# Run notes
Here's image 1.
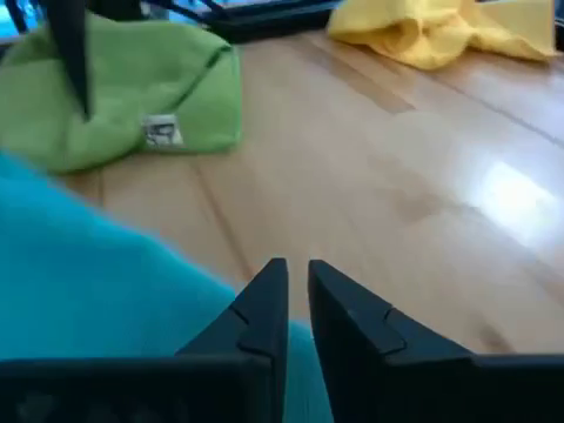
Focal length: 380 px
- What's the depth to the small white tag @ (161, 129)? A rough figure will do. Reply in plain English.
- Estimated at 0.24 m.
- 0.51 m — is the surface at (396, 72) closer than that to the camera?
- Yes.
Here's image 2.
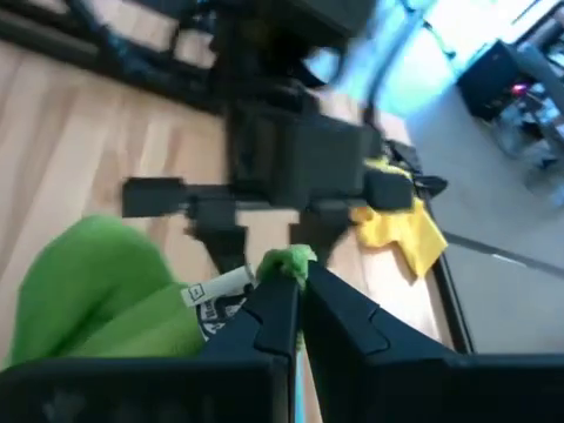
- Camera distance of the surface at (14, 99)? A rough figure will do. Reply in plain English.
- About 0.41 m from the camera.
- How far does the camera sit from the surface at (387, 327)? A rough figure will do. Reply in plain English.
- It's 0.07 m away.
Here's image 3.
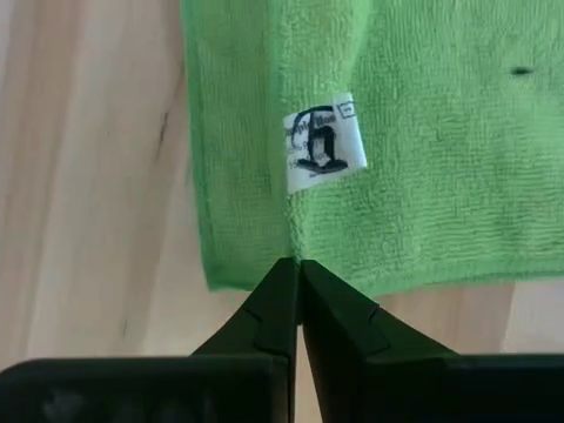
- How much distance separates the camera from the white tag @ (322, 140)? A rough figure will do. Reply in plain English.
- Roughly 0.13 m from the viewpoint.
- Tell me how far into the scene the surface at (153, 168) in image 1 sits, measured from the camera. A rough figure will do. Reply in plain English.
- About 0.23 m.
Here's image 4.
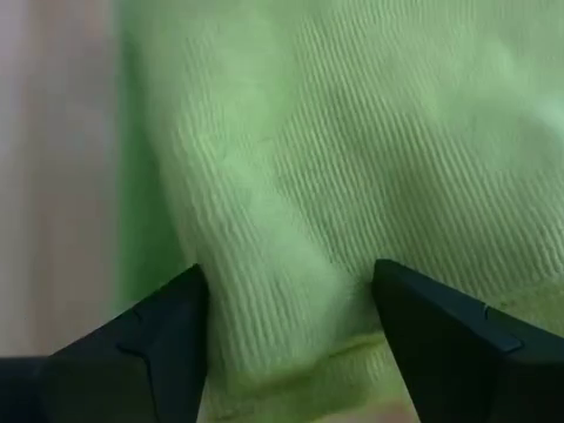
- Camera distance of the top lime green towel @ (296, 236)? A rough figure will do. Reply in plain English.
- Approximately 0.11 m.
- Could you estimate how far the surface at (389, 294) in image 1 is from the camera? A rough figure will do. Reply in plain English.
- Approximately 0.16 m.
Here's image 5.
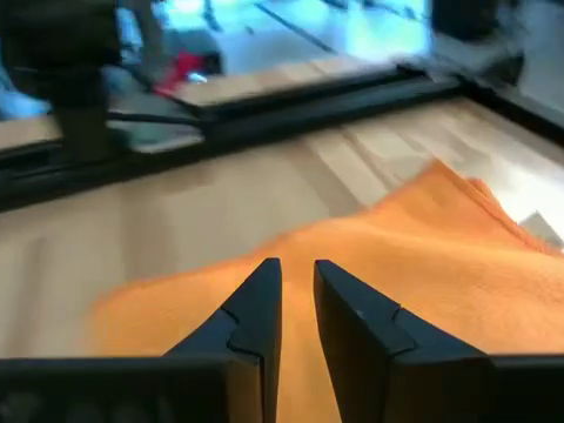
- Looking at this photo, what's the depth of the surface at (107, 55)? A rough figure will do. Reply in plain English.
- It's 0.27 m away.
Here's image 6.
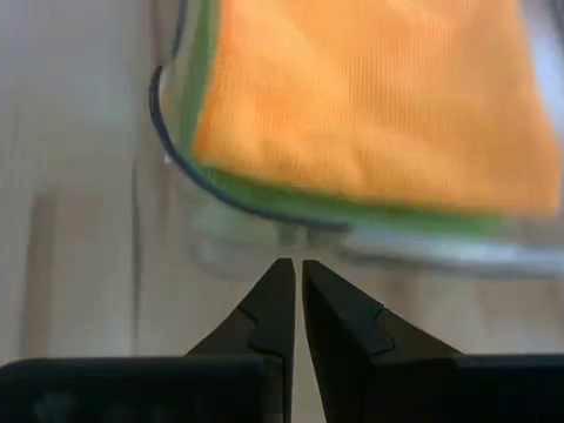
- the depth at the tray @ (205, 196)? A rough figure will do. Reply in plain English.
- Around 0.19 m.
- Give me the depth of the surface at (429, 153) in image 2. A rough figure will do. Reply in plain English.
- Roughly 2.58 m.
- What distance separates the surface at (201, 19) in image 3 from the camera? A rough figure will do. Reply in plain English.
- About 0.14 m from the camera.
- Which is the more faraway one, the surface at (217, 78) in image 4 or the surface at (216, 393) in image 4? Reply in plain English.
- The surface at (217, 78) in image 4 is deeper.
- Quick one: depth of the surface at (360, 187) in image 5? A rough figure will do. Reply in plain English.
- The surface at (360, 187) in image 5 sits about 0.30 m away.
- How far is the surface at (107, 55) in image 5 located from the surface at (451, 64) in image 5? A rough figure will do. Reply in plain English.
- Estimated: 0.35 m.
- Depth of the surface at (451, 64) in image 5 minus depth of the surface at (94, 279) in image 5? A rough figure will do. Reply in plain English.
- The surface at (451, 64) in image 5 sits 0.17 m further back.
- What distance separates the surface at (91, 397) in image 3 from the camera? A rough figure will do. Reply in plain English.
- Around 0.04 m.
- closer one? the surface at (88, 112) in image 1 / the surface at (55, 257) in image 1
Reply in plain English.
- The closer one is the surface at (55, 257) in image 1.
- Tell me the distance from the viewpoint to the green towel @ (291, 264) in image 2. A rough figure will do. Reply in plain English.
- Maybe 0.10 m.
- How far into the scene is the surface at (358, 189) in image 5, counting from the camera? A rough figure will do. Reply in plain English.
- Roughly 0.30 m.
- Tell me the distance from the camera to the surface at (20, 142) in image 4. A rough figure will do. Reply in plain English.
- I'd estimate 0.16 m.
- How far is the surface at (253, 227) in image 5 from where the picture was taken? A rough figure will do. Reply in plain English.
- 0.27 m or so.
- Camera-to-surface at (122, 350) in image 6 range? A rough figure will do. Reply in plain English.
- It's roughly 0.16 m from the lens.
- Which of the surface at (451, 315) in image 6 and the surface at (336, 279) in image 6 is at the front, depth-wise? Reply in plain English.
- The surface at (336, 279) in image 6 sits closer.
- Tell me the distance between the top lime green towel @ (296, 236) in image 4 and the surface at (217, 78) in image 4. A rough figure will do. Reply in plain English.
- About 0.06 m, straight-line.
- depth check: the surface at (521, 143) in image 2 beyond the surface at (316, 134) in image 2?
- Yes.
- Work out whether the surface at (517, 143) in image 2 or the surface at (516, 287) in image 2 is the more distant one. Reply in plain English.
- The surface at (517, 143) in image 2 is deeper.
